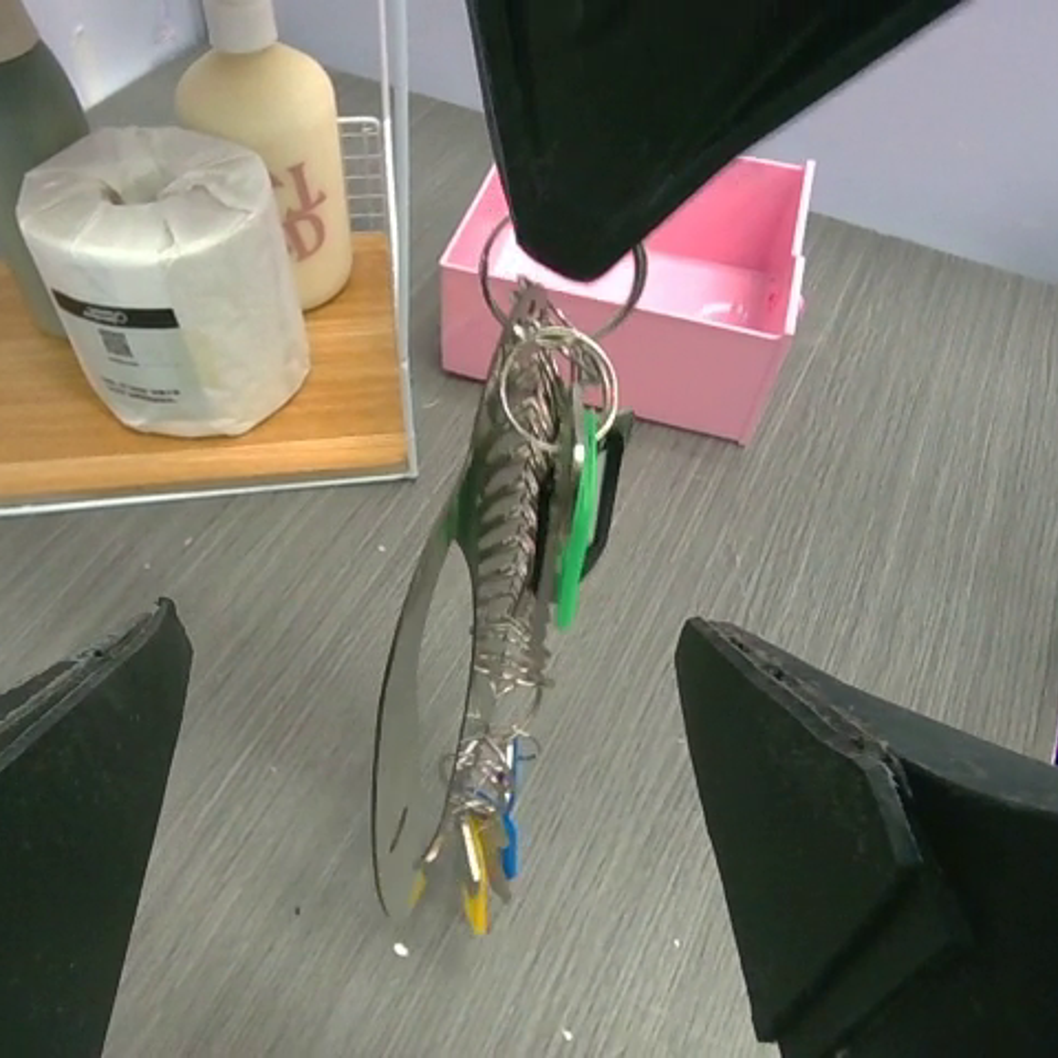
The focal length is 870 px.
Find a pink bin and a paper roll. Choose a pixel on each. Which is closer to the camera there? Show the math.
Pink bin: pixel (699, 353), depth ≈ 40.5 cm
Paper roll: pixel (150, 225), depth ≈ 34.6 cm
Compare the depths: 34.6 < 40.5
Answer: paper roll
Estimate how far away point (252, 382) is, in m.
0.408
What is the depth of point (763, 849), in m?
0.113
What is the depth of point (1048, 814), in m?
0.064
